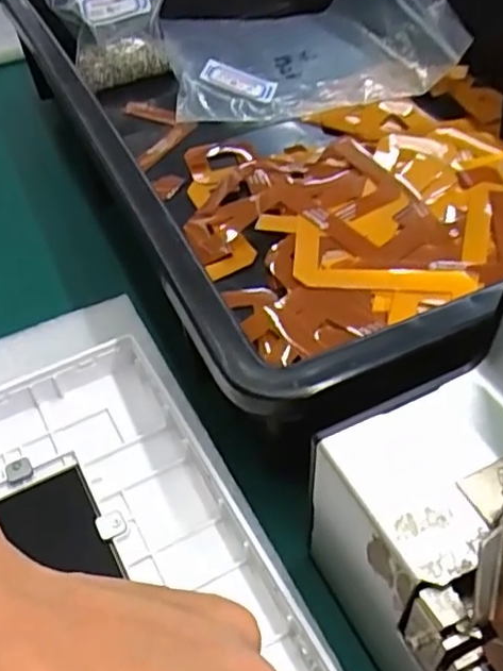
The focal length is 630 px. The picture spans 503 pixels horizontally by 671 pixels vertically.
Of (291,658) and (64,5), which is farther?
(64,5)

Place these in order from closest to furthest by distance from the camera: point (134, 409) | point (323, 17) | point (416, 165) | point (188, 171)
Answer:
point (134, 409) < point (416, 165) < point (188, 171) < point (323, 17)

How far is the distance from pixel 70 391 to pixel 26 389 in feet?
0.069

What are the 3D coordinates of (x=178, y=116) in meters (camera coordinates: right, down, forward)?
(-0.049, -0.142, 0.432)

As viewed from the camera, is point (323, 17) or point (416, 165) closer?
point (416, 165)

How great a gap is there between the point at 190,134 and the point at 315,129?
0.080 m

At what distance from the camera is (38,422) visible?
28.0 cm

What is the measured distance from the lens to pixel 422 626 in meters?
0.151

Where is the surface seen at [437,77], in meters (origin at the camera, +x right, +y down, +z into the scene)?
(0.117, -0.161, 0.430)

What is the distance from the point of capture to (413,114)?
415mm

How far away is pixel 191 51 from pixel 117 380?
0.303 meters

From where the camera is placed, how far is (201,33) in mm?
501

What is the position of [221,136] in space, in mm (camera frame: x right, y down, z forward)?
(-20, -127, 423)

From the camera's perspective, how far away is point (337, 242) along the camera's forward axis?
0.331 meters

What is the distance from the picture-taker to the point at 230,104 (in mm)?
433

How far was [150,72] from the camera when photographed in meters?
0.480

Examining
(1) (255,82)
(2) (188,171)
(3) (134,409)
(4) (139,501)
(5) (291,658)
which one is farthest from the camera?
(1) (255,82)

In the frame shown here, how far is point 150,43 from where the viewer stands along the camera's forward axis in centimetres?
47.9

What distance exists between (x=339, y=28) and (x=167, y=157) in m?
0.194

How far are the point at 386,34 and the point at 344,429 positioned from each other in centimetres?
39.1

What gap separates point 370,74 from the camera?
0.460 meters

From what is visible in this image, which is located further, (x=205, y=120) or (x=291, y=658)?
(x=205, y=120)

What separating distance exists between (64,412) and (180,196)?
164 mm
